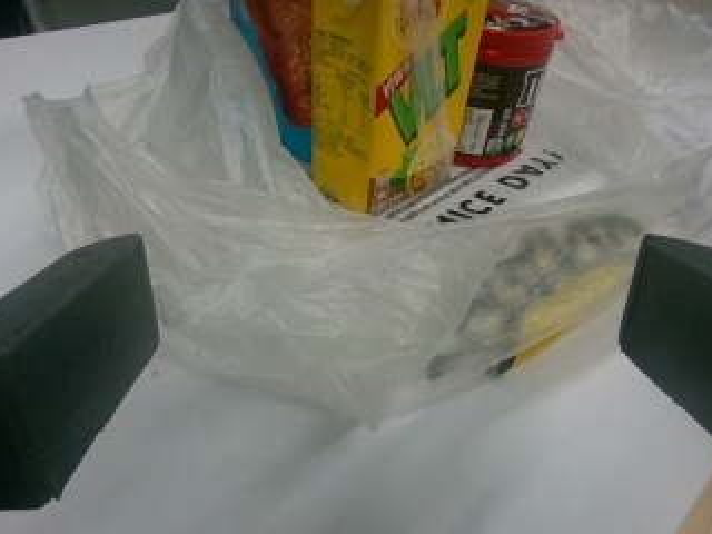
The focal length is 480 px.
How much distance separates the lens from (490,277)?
181mm

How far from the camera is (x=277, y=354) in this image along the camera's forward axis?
6.46 inches

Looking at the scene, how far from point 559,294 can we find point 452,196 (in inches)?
3.41

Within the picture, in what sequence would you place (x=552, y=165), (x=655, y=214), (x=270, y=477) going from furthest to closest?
(x=552, y=165)
(x=655, y=214)
(x=270, y=477)

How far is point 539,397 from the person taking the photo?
0.17m

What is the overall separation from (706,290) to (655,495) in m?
0.10

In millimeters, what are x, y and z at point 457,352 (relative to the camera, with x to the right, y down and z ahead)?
(35, 29, 165)

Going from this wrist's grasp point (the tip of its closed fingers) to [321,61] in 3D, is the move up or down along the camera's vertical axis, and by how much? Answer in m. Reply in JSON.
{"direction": "up", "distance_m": 0.089}

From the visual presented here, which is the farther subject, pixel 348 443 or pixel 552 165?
pixel 552 165

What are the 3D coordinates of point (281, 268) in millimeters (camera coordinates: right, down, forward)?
(-28, 0, 179)

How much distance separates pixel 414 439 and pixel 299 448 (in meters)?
0.04

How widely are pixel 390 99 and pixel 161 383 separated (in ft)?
0.46

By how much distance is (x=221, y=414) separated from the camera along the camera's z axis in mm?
157

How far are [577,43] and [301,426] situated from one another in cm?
25.8

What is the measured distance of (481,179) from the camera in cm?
26.4

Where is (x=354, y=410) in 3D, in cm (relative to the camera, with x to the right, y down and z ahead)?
(0.0, 4.6, 15.5)

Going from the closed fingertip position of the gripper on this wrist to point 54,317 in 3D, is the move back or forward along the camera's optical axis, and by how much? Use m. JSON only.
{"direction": "back", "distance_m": 0.048}

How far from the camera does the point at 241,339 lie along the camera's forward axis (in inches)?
6.57

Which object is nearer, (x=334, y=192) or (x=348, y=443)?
(x=348, y=443)

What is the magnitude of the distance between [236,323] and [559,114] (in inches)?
9.45

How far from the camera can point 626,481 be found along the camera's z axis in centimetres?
14.8

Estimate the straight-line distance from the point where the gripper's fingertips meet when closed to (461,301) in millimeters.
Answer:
64

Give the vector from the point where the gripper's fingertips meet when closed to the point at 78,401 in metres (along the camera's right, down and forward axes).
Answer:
(-0.049, 0.017, -0.044)

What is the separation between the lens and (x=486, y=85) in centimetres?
23.9

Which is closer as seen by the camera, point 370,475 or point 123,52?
point 370,475

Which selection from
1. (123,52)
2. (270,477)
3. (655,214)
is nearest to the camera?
(270,477)

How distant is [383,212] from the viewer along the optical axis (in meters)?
0.24
